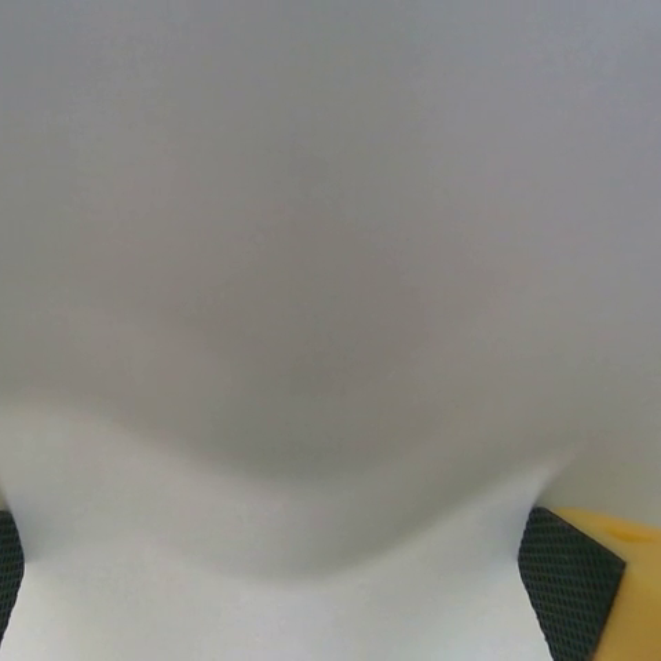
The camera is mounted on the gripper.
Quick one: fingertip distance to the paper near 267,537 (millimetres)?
1
